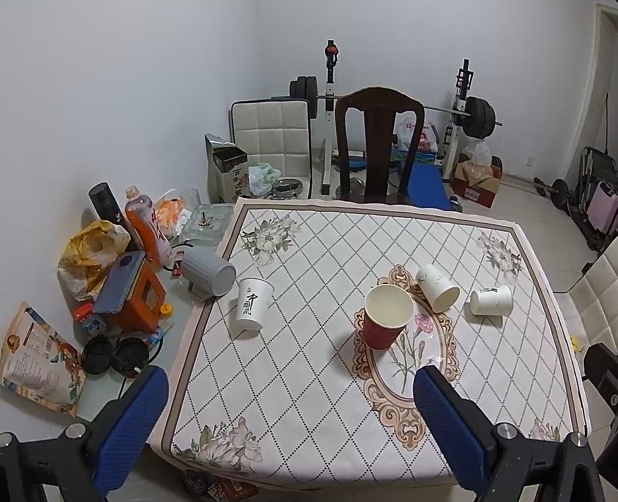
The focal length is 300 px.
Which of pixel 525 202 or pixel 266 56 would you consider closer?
pixel 266 56

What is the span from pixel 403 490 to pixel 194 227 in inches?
44.66

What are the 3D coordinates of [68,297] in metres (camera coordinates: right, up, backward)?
(-0.508, -0.087, -0.476)

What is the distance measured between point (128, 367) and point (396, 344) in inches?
20.69

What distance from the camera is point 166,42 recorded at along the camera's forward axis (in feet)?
2.321

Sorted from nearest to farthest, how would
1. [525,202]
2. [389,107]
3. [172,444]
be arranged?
[172,444] → [389,107] → [525,202]

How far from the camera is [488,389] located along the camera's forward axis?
44.4 centimetres

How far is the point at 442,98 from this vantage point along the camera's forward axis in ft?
6.531

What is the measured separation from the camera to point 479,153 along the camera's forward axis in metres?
1.905

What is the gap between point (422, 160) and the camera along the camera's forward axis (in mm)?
2014

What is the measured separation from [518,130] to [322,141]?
179.9 cm

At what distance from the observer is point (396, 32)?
1679 millimetres

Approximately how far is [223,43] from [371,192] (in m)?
1.034

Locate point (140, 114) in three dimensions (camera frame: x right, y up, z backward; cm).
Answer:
(-45.9, 39.8, -68.1)

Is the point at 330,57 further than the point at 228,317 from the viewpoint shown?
Yes

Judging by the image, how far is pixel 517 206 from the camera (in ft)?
7.014

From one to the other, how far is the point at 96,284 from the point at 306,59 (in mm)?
2071

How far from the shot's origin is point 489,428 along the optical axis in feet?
0.214

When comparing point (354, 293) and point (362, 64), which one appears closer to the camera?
point (354, 293)

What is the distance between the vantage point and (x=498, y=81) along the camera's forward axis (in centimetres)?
177.8

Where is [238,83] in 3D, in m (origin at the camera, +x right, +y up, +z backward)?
(-0.365, 0.929, -1.424)

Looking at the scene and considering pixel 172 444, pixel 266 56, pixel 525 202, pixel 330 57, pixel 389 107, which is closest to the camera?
pixel 172 444

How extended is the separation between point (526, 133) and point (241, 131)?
2450 millimetres
